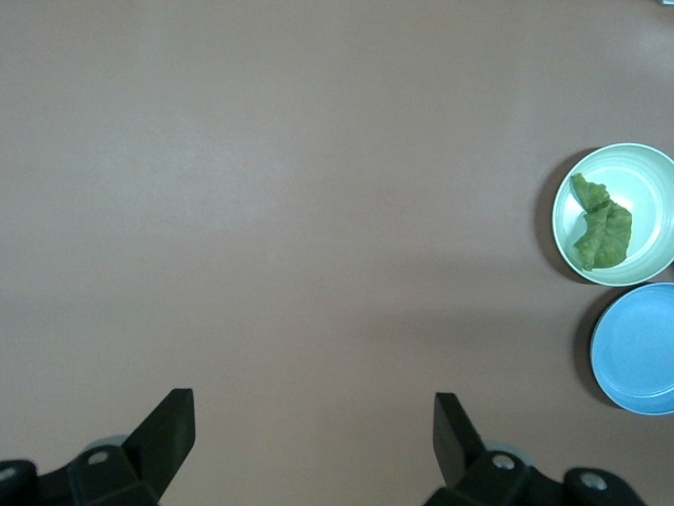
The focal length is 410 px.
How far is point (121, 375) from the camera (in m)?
0.596
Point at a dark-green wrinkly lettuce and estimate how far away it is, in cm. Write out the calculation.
Pixel: (602, 247)
Edge pixels: (601, 185), (604, 267)
Apparent span = √((604 − 601)² + (267 − 185)²) = 82 px
Real span ≈ 11.6 cm
Depth = focal length × real span / apparent span = 410 × 11.6 / 82 = 58.0 cm
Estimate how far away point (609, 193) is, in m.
0.573
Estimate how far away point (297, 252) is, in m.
0.584
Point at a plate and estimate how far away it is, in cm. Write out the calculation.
Pixel: (633, 337)
Edge pixels: (632, 290), (632, 410)
Apparent span = 410 − 290 = 120 px
Real span ≈ 17.8 cm
Depth = focal length × real span / apparent span = 410 × 17.8 / 120 = 60.8 cm
